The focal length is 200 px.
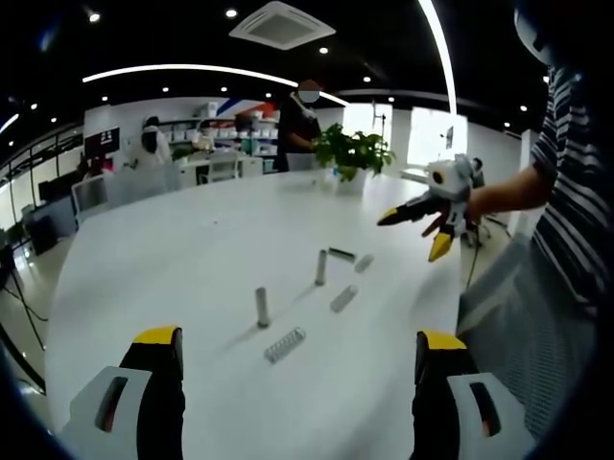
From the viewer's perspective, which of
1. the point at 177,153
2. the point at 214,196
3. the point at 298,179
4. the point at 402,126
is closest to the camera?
the point at 214,196

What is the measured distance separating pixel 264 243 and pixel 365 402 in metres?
0.356

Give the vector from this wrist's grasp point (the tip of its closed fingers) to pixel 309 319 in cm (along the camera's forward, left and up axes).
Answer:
(13.5, -0.4, -4.9)

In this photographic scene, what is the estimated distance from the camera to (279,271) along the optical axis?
34.6 cm

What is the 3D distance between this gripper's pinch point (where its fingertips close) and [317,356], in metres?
0.112

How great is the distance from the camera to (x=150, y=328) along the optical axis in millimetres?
196

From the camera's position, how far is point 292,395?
154 mm

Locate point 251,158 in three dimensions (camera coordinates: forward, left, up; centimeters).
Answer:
(299.8, 82.4, 126.1)

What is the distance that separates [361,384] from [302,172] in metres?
1.429

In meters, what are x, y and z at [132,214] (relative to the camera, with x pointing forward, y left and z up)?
(0.582, 0.665, 0.092)

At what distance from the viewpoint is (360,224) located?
0.564m

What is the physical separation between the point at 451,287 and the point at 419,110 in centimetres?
508.2

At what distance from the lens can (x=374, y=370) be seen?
0.587 feet

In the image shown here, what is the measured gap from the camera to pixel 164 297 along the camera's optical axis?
0.254 metres

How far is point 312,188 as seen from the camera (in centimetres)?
97.7

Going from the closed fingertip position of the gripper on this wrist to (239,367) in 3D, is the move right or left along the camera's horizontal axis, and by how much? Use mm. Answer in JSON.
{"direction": "left", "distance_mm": 72}

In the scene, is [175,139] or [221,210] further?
[175,139]

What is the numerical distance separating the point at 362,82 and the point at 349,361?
5400mm

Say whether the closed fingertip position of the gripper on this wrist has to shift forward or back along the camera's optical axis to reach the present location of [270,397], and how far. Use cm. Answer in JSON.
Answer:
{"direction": "forward", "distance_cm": 3.4}

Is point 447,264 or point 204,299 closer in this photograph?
point 204,299

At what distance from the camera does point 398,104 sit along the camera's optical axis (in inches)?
149.70

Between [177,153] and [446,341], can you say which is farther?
[177,153]

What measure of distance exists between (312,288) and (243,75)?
5592 millimetres

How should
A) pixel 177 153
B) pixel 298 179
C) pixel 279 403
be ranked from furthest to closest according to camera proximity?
pixel 177 153 → pixel 298 179 → pixel 279 403

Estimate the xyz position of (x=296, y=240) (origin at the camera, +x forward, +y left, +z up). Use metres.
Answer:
(0.458, 0.015, -0.005)

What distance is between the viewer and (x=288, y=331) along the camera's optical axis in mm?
232

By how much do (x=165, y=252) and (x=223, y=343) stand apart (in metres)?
0.281
